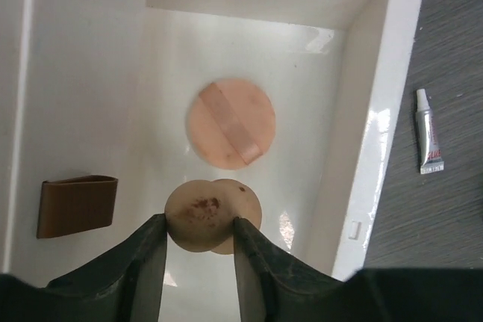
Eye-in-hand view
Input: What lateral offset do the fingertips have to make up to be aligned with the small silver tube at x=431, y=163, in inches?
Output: Close to 7.7 inches to the right.
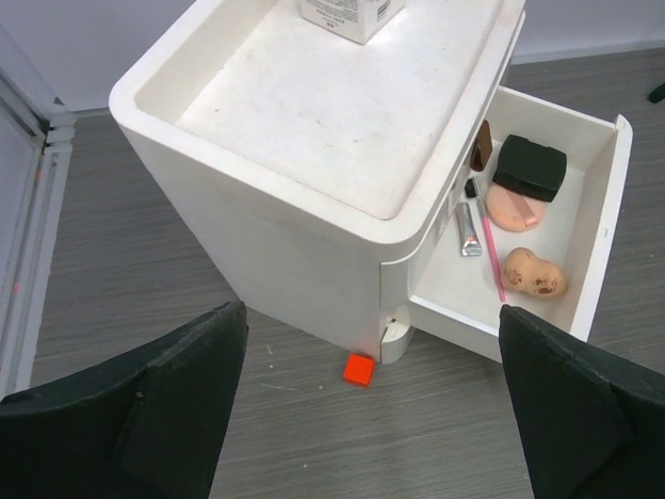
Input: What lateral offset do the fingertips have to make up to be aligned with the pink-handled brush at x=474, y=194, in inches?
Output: Close to 3.8 inches to the right.
